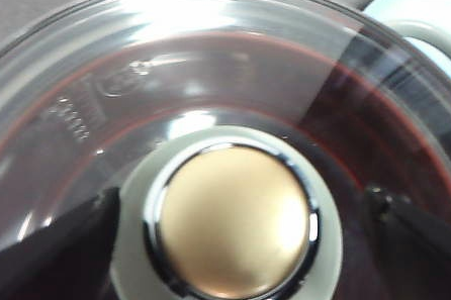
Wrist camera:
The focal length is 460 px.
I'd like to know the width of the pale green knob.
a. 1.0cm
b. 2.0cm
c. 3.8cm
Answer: c. 3.8cm
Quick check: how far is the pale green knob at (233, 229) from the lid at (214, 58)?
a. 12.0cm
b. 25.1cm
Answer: a. 12.0cm
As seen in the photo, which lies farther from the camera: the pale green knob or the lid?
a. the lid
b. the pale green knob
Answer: a. the lid
